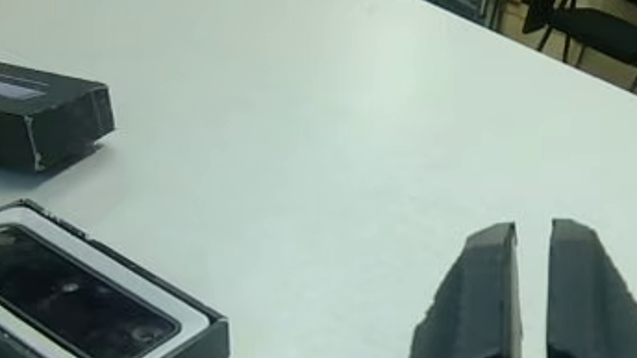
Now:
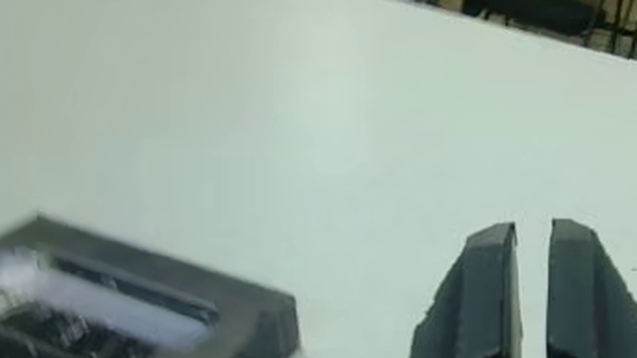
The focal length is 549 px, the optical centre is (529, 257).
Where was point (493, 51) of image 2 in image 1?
[525, 79]
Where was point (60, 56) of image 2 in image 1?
[106, 24]
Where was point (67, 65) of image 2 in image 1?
[111, 34]
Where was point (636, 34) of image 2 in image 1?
out of view
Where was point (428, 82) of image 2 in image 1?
[450, 102]
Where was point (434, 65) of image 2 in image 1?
[461, 86]
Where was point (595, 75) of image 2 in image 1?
[620, 119]
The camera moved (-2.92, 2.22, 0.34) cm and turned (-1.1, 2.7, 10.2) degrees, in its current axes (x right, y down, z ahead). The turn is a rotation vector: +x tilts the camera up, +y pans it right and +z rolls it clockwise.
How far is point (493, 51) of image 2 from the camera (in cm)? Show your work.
Same point in image 1: (525, 79)
Lens distortion: small
Corrected for the turn = (525, 79) rotated by (1.1, -2.7, -10.2) degrees = (466, 73)
Parallax in x = 466 - 493 = -27 px
Pixels from centre = 466 - 529 = -63 px
Depth = (focal length * move right - pixels from centre * move ahead) / parallax = (549 * (-2.92) - (-63) * 0.34) / (-27) = (-1603.08 - (-21.42)) / (-27) = -1581.66 / (-27) = 58.6 cm
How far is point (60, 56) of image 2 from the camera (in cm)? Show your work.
Same point in image 1: (106, 24)
Lens distortion: too large to triangulate
Estimated depth ≈ 39.9 cm
